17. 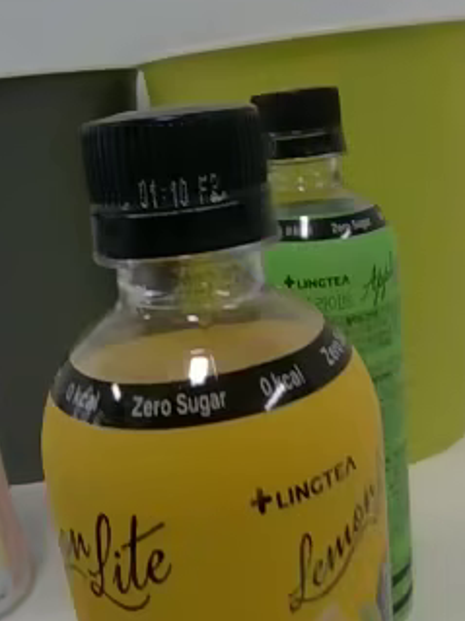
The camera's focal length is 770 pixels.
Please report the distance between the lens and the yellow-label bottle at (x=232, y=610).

11.8 centimetres.

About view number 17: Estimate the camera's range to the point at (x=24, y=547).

35.3 centimetres.

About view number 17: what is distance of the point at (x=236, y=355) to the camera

12.1 centimetres.

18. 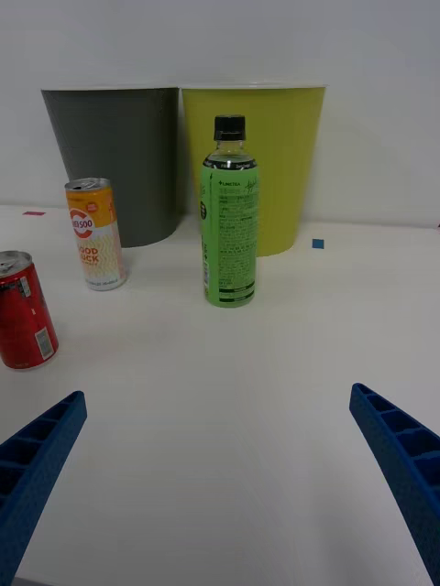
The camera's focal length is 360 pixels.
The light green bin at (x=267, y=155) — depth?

46.0 centimetres.

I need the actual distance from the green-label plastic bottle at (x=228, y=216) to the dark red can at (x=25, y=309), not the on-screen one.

21.1 centimetres.

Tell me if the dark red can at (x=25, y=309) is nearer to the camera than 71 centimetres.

Yes.

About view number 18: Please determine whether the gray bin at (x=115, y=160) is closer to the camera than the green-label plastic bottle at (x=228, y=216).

No.

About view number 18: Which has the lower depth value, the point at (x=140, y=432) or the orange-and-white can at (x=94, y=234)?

The point at (x=140, y=432).

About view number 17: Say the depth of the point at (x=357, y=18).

51.8 centimetres.

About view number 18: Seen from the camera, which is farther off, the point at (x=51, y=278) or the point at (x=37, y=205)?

The point at (x=37, y=205).

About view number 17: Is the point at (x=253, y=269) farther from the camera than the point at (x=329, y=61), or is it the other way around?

The point at (x=329, y=61).

